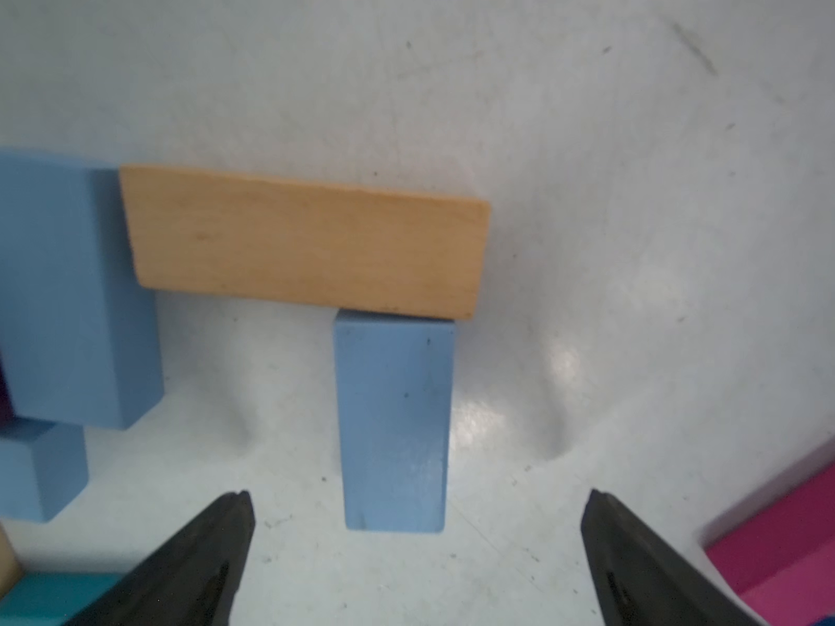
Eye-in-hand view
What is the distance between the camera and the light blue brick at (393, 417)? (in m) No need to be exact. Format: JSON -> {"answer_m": 0.09}
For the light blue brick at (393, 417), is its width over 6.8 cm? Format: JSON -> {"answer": false}
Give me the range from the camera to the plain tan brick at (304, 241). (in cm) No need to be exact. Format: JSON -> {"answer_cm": 7}
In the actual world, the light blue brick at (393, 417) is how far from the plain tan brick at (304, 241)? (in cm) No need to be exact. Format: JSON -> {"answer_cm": 4}
